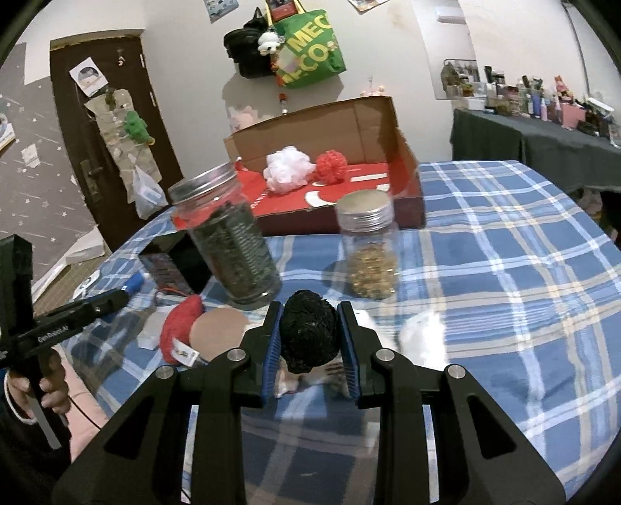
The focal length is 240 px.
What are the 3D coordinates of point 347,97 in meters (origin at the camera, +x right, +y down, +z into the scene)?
(0.206, -0.799, 1.083)

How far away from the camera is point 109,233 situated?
3.338 feet

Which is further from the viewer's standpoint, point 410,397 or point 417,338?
point 417,338

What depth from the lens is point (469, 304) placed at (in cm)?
14.3

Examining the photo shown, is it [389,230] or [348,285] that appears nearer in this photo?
[389,230]

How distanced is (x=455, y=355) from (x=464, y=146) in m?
1.190

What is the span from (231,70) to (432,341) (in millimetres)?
1571

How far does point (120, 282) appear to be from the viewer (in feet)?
1.122

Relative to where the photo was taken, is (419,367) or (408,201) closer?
(419,367)

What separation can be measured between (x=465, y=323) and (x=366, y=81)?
4.192 ft

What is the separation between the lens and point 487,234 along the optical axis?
203 mm

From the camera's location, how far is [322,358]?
4.01 inches

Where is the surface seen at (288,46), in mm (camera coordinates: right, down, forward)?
(-92, -930, 814)

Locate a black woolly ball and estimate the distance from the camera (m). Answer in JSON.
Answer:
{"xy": [309, 336], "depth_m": 0.098}

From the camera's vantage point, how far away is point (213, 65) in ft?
3.531

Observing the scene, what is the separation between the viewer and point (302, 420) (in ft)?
0.383

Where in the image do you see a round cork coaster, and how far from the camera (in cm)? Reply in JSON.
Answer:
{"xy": [217, 332], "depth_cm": 18.2}

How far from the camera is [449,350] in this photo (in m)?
0.127

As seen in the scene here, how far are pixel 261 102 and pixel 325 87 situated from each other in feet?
1.258
